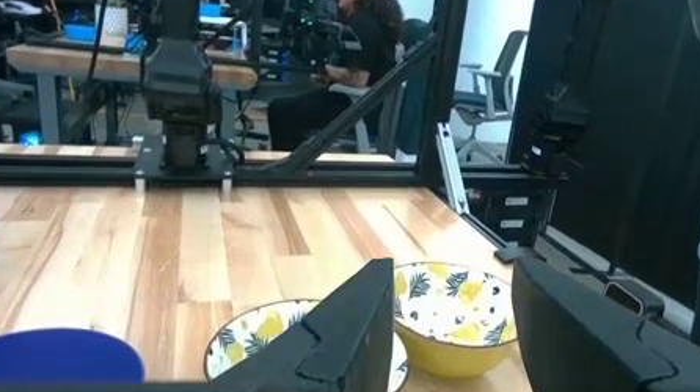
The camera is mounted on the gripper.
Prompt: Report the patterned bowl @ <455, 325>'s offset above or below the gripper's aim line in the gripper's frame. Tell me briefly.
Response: It's 0.198 meters down.

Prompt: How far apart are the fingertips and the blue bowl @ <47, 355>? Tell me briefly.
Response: The blue bowl @ <47, 355> lies roughly 0.306 meters from the fingertips.

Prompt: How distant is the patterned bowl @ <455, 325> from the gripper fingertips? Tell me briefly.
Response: Distance from the fingertips to the patterned bowl @ <455, 325>: 0.339 meters.

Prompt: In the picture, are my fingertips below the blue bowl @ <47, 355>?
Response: No.

